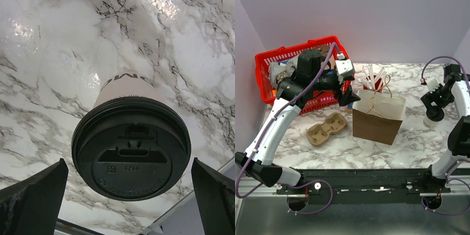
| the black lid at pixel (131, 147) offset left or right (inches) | 0.1 to the right |
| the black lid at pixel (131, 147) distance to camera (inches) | 6.0 |
